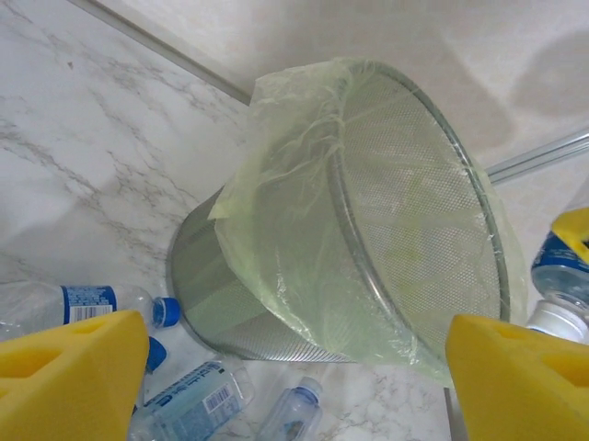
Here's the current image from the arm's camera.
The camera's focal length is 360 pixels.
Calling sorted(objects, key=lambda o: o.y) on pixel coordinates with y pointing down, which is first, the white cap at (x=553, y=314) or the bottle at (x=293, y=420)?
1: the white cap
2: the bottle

1

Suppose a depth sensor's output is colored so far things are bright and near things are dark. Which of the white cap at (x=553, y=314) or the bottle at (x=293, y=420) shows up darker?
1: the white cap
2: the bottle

1

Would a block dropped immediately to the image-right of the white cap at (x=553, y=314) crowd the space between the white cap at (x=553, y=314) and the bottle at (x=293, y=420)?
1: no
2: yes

1

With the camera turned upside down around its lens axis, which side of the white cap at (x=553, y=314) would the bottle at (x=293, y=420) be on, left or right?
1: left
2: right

2

